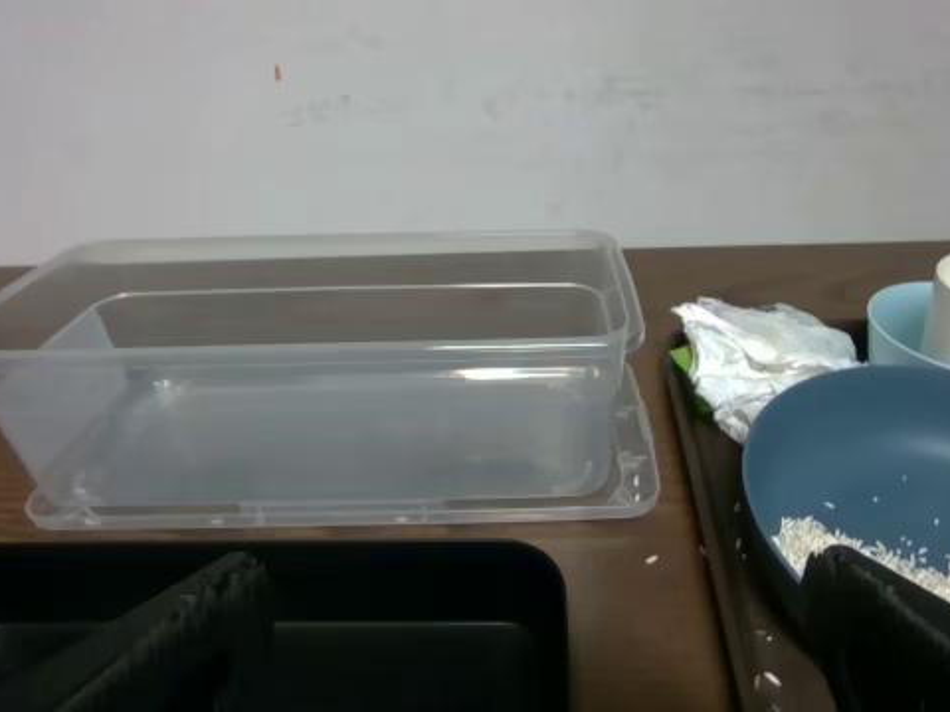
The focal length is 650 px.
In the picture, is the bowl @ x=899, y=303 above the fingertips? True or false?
True.
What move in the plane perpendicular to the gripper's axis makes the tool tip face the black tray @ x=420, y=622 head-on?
4.7 cm left and 14.7 cm down, roughly.
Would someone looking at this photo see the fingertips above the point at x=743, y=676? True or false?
True.
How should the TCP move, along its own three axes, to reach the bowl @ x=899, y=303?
Move the gripper 23.5 cm right, 7.8 cm down and 31.4 cm forward.
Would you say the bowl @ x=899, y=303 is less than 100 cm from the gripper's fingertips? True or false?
True
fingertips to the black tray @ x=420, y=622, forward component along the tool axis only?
About 12.3 cm.
